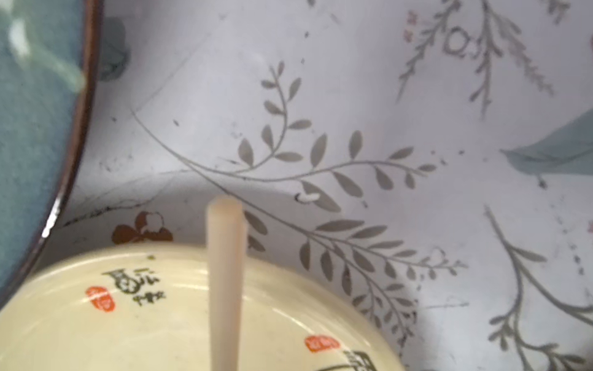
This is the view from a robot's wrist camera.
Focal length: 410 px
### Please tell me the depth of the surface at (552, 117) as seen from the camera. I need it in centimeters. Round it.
12 centimeters.

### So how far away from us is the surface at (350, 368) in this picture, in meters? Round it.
Close to 0.13 meters.

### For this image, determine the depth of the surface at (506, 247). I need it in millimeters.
Roughly 134 millimeters.

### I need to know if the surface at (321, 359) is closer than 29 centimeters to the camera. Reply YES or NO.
YES

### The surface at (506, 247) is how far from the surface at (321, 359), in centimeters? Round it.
My estimate is 6 centimeters.

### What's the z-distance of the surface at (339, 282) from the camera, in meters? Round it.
Close to 0.13 meters.

